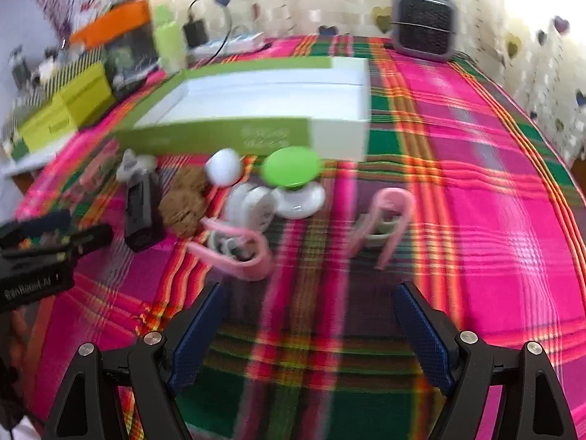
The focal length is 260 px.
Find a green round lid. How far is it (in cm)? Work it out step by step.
Position in the image: (292, 166)
Endpoints: (262, 172), (321, 162)
Size in pixels = sqrt((321 - 262)**2 + (172 - 162)**2) = 60 px
Physical size ~ 3.3 cm
Distance from the camera = focal length * physical size / size in pixels = 260 * 3.3 / 60 = 14.3 cm
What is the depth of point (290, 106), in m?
0.24
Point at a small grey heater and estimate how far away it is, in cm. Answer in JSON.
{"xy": [424, 21], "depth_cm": 30.2}
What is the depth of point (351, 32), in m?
0.49
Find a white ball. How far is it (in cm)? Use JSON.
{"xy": [222, 168], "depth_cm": 16.2}
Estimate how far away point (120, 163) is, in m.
0.22
